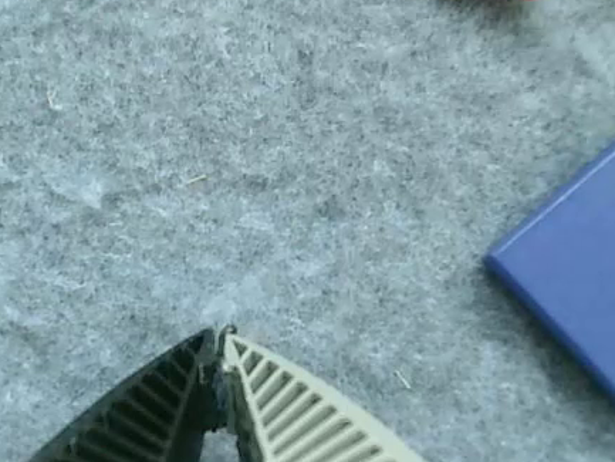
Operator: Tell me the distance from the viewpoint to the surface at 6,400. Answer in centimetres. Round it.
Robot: Approximately 13 cm.
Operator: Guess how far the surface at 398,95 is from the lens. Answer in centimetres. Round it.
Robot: It's roughly 13 cm from the lens.
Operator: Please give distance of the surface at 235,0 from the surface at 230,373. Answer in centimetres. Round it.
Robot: Just about 8 cm.
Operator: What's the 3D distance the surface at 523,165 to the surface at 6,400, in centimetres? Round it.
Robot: Estimated: 12 cm.
